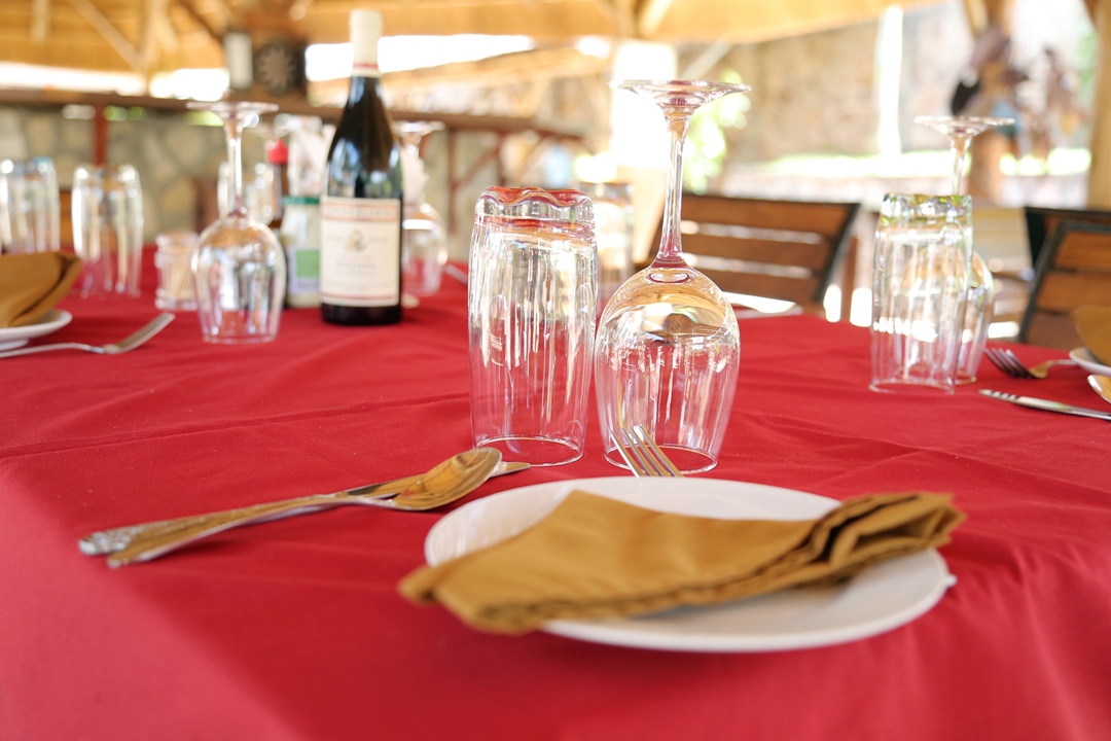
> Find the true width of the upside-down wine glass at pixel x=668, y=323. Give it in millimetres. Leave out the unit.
68
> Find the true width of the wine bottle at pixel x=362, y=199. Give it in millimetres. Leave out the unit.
63
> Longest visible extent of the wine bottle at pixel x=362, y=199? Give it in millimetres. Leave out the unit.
248
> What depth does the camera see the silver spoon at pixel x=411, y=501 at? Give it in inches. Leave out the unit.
26.9
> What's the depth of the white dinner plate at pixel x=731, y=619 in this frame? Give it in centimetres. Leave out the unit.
55.6
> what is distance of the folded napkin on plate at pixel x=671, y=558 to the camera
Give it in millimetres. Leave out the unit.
578
